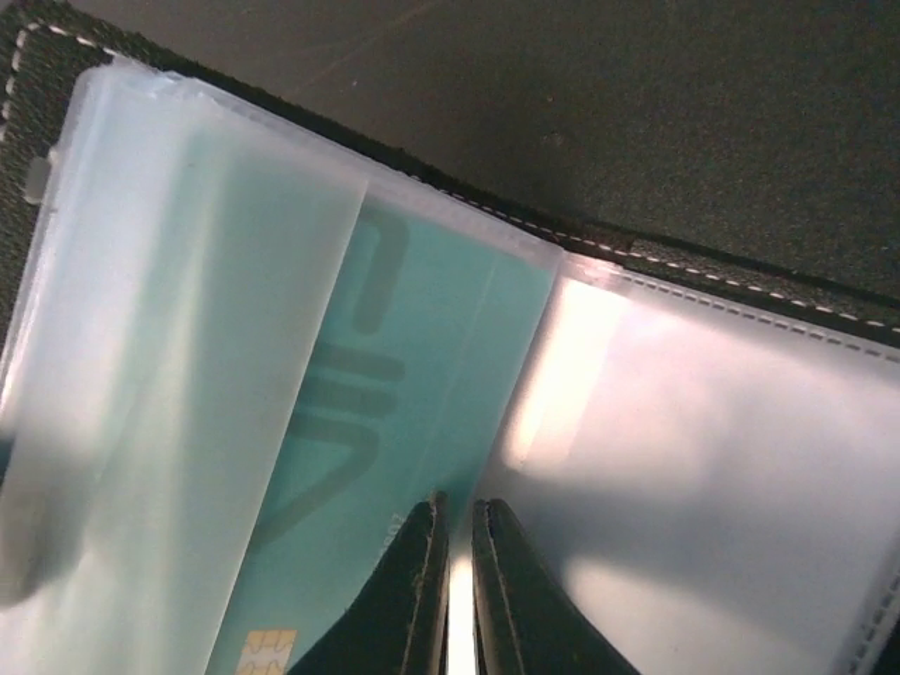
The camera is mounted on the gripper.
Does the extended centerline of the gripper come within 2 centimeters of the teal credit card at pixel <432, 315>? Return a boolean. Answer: false
